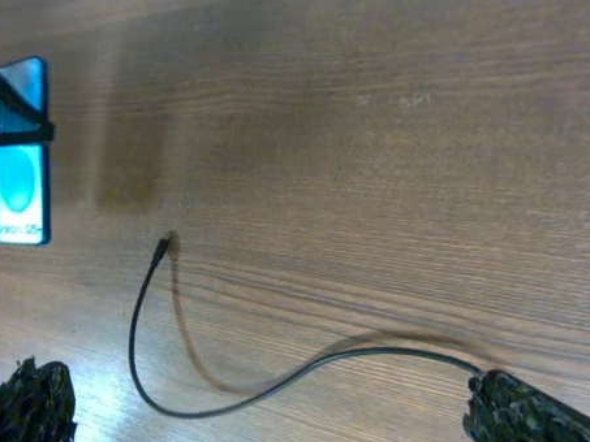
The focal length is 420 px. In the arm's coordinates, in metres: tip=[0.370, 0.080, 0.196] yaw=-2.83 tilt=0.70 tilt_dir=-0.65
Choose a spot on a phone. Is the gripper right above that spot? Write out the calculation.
Phone: pixel (17, 161)
Where the gripper would land: (415, 323)
Offset right in the image ≈ -0.313 m
Offset up in the image ≈ 0.129 m
Image right, in the arm's axes = (cos(yaw), sin(yaw)) = (cos(-2.83), sin(-2.83)) = (-0.952, -0.307)
Image up, in the arm's axes = (-sin(yaw), cos(yaw)) = (0.307, -0.952)
Move = offset right × image right + offset up × image up = -0.313 × (-0.952, -0.307) + 0.129 × (0.307, -0.952) = (0.338, -0.027) m
New position = tip + move = (0.370, 0.080) + (0.338, -0.027) = (0.708, 0.053) m
Length of the move = √(0.338² + (-0.027)²) = 0.339 m
Lined up (within 0.02 m)? 0.339 ≥ 0.02, so no
